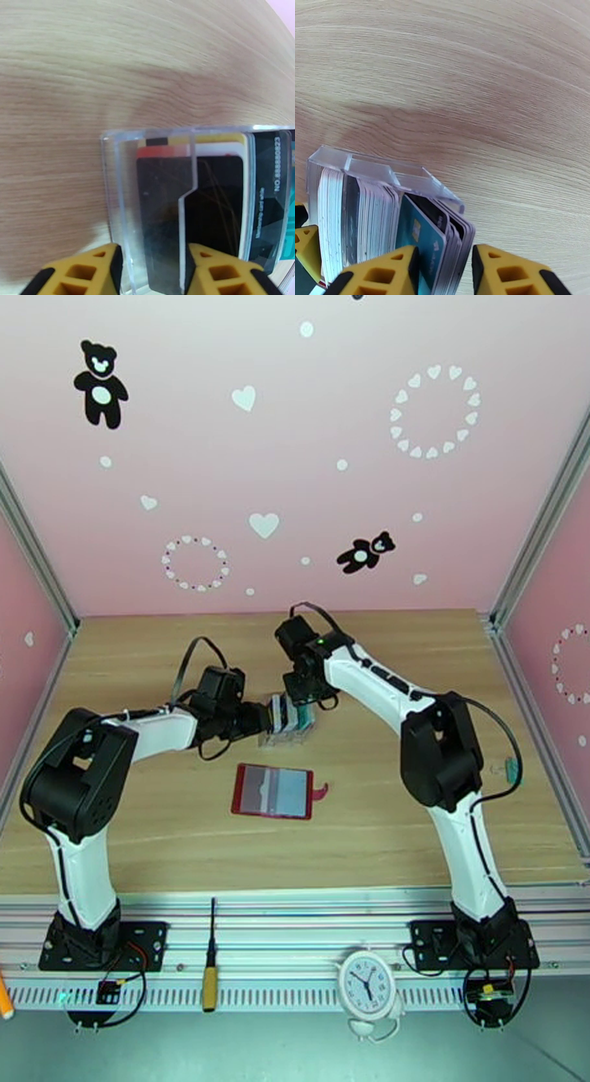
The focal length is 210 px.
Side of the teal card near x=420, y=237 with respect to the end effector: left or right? Left
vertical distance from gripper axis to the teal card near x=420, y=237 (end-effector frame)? Up by 0.8 cm
